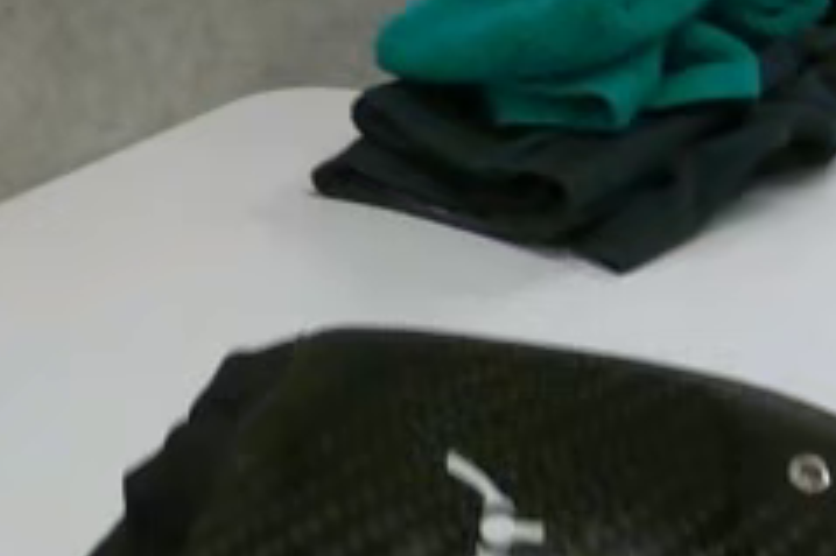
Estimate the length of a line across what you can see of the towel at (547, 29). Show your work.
Real span ≈ 23.1 cm
Edges: (378, 37), (815, 18)
Apparent span = √((815 − 378)² + (37 − 18)²) = 437 px
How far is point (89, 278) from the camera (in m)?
0.689
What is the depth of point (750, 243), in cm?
62.0
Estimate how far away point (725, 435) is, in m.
0.176
